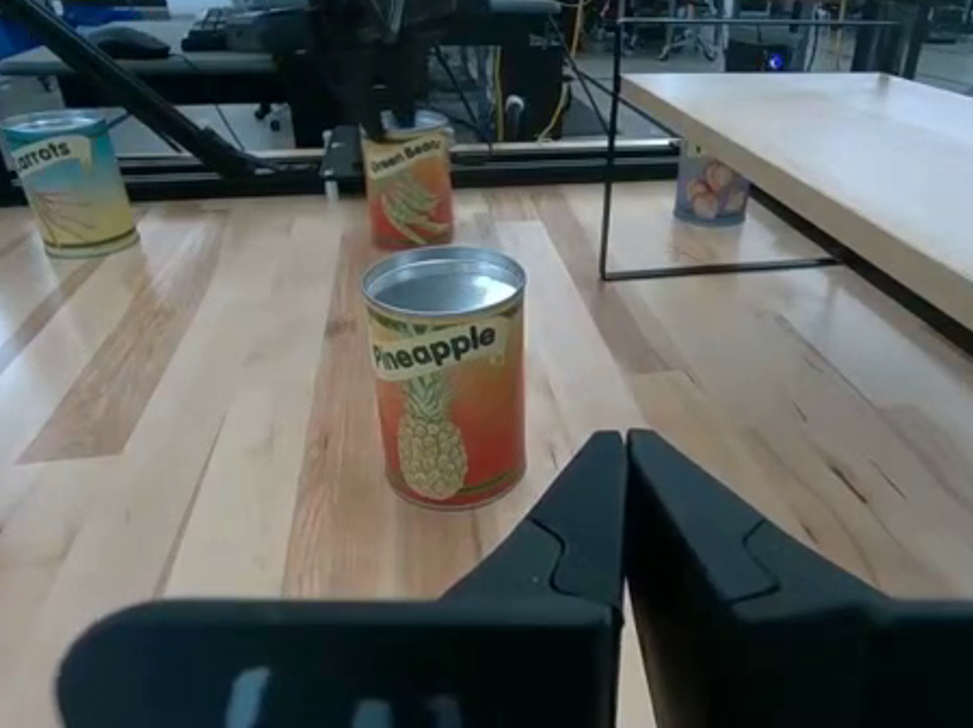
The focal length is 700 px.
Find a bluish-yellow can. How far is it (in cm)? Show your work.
Position in the image: (59, 141)
Edge pixels: (50, 113), (91, 256)
Size in the image = √((91 − 50)² + (256 − 113)²) = 149 px
Actual size ≈ 11.2 cm
Depth = focal length × actual size / size in the image = 700 × 11.2 / 149 = 52.6 cm
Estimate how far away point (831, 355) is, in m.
0.448
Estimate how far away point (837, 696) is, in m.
0.043
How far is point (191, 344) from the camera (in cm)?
44.5
